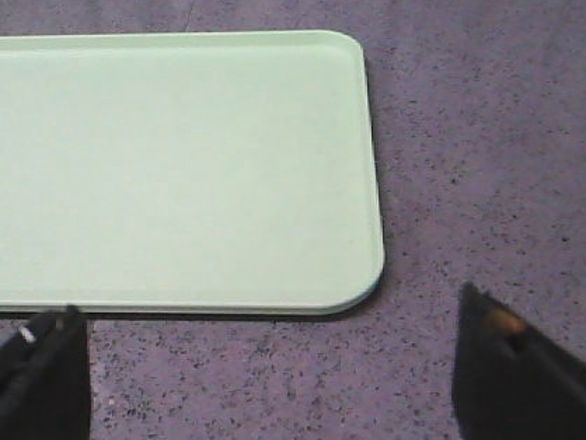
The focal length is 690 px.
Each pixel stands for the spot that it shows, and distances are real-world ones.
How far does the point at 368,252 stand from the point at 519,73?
0.693 feet

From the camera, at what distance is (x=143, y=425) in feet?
0.971

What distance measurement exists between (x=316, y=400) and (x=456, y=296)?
0.088 meters

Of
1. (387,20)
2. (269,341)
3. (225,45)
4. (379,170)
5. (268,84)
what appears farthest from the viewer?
(387,20)

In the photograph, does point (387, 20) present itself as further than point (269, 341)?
Yes

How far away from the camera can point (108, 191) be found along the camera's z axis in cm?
39.9

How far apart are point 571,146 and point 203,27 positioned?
293 mm

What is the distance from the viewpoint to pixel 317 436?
0.291m

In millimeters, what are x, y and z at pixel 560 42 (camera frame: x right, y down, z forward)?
(195, -130, 513)

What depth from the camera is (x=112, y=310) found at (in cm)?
33.2

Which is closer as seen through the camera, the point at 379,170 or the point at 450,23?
the point at 379,170

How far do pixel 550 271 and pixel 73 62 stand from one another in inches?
14.11

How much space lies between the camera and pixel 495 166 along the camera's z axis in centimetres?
41.1

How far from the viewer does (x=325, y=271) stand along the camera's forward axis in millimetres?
352

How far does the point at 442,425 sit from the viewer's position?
295 millimetres

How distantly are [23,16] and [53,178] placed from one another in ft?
0.806

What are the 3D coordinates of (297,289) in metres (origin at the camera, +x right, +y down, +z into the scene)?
(0.002, 0.034, 0.343)

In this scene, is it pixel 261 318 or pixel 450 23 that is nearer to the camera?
pixel 261 318

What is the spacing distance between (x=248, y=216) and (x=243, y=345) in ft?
0.273

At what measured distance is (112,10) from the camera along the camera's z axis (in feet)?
1.899

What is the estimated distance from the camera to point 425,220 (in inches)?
14.96

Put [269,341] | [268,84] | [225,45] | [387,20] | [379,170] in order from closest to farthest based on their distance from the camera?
[269,341], [379,170], [268,84], [225,45], [387,20]

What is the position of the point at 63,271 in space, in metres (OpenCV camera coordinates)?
(-0.119, 0.026, 0.355)
